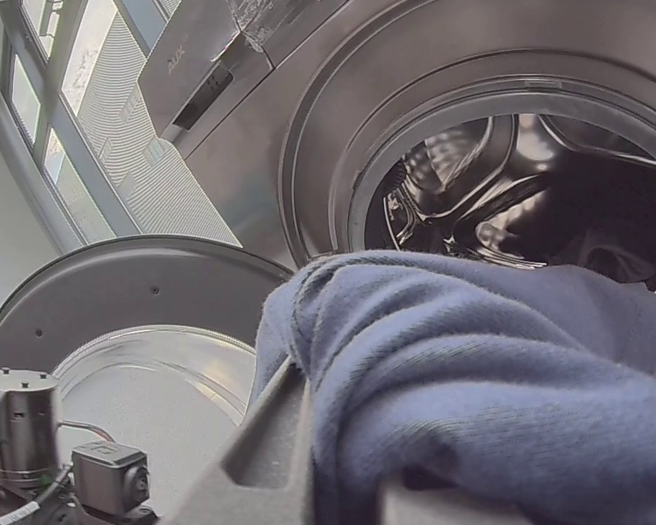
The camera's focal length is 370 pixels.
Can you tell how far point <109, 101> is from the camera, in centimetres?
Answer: 179.5
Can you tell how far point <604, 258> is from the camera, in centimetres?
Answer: 34.3
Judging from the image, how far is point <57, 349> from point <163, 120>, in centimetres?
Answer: 26.5
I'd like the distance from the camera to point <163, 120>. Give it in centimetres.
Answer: 37.3
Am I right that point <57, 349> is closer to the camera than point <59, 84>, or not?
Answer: yes
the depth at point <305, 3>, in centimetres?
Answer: 21.4
